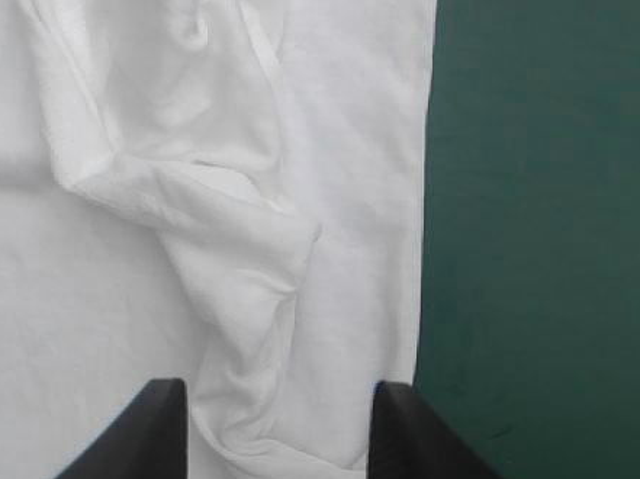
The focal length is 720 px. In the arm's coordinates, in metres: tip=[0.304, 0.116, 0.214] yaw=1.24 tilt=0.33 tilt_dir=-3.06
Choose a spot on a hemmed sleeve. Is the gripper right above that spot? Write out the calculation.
Hemmed sleeve: at (157, 23)
Going straight down, the gripper lands at: (322, 314)
Offset right in the image: about -0.055 m
Offset up in the image: about 0.096 m
Image right, in the arm's axes = (cos(yaw), sin(yaw)) = (cos(1.24), sin(1.24)) = (0.325, 0.946)
Image up, in the arm's axes = (-sin(yaw), cos(yaw)) = (-0.946, 0.325)
Move = offset right * image right + offset up * image up = -0.055 * (0.325, 0.946) + 0.096 * (-0.946, 0.325) = (-0.109, -0.021) m
New position = tip + move = (0.304, 0.116) + (-0.109, -0.021) = (0.195, 0.095) m
Length of the move = sqrt((-0.109)^2 + (-0.021)^2) = 0.111 m
Lined up (within 0.02 m)? 0.111 >= 0.02, so no
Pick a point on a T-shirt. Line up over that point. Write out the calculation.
T-shirt: at (115, 160)
Going straight down, the gripper lands at: (322, 314)
Offset right in the image: about -0.072 m
Offset up in the image: about 0.052 m
Image right, in the arm's axes = (cos(yaw), sin(yaw)) = (cos(1.24), sin(1.24)) = (0.325, 0.946)
Image up, in the arm's axes = (-sin(yaw), cos(yaw)) = (-0.946, 0.325)
Move = offset right * image right + offset up * image up = -0.072 * (0.325, 0.946) + 0.052 * (-0.946, 0.325) = (-0.073, -0.051) m
New position = tip + move = (0.304, 0.116) + (-0.073, -0.051) = (0.231, 0.065) m
Length of the move = sqrt((-0.073)^2 + (-0.051)^2) = 0.089 m
Lined up to begin with (within 0.02 m)? 0.089 >= 0.02, so no
